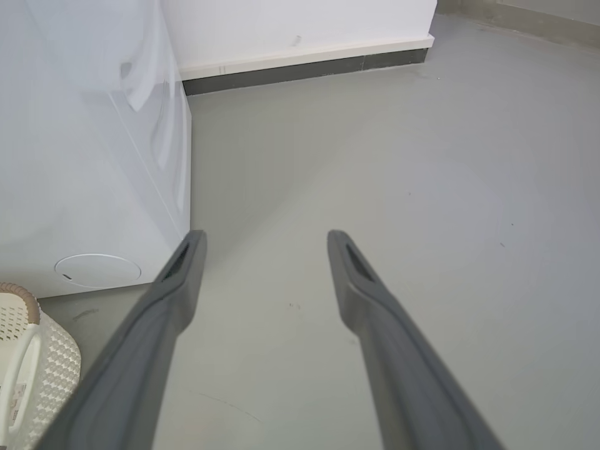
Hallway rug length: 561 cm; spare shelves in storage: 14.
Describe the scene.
Two grey gripper fingers point out over a smooth, mostly bare grey floor. A glossy white appliance stands on the left, with part of a cream woven-look basket in front of it. Behind them is a white wall with a dark strip along its base.
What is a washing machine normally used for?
It is used for cleaning clothes and other laundry.
What's the spatial distance between the dark skirting near x=301, y=68 and point x=476, y=357? Tell me briefly.
Around 77.8 cm, point to point.
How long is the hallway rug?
The hallway rug is 561 cm long.
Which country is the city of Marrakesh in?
Marrakesh is in Morocco.
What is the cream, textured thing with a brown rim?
A basket
